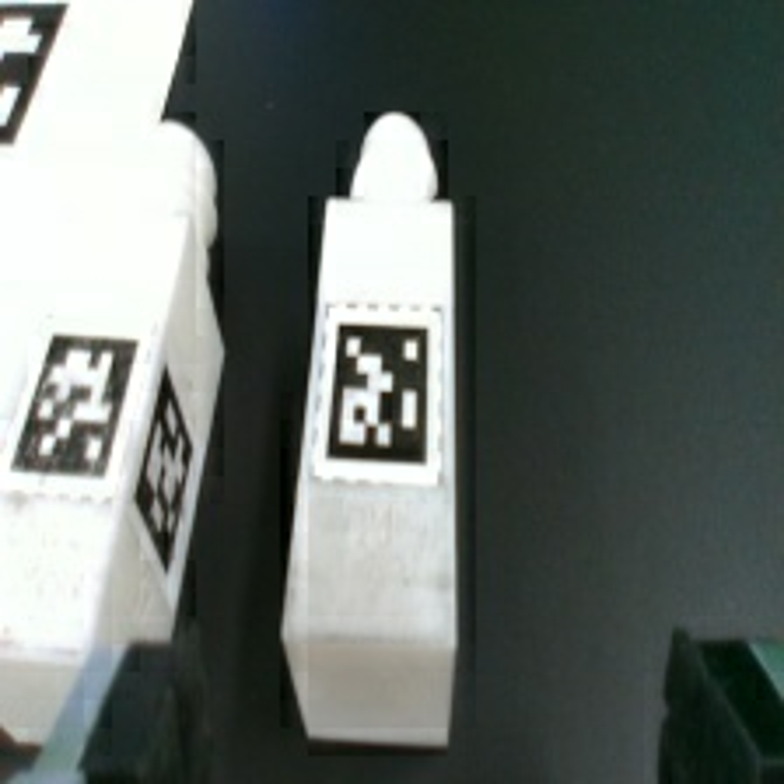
- lens-to-white block at pixel (x=372, y=593) distance: 0.10 metres.
- width across the white block at pixel (x=372, y=593): 0.03 metres.
